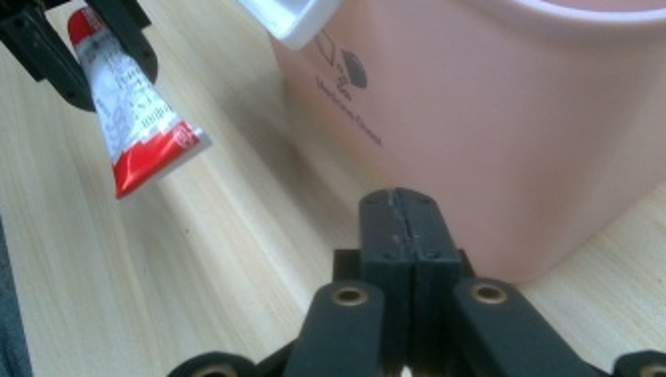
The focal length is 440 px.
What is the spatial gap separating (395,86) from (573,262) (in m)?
0.11

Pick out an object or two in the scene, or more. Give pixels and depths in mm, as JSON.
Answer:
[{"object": "tube", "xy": [136, 106], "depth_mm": 150}]

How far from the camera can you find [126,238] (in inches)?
9.00

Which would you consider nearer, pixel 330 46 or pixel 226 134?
pixel 330 46

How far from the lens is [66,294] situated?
21.3 centimetres

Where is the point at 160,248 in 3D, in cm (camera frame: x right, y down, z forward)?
(-8.7, 3.0, 22.2)

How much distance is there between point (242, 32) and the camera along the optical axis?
1.075 feet

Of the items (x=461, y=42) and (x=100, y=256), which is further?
(x=100, y=256)

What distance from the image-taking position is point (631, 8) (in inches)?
8.43

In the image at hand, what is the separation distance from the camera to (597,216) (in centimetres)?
15.9

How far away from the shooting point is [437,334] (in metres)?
0.08

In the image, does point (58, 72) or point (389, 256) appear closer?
point (389, 256)

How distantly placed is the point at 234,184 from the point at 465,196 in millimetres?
133

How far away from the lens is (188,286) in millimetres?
206

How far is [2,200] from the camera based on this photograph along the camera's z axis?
0.850ft

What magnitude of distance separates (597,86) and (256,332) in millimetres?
156

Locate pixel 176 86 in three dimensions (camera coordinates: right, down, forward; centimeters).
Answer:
(-10.5, -6.9, 29.9)

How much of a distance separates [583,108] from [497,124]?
0.02 meters
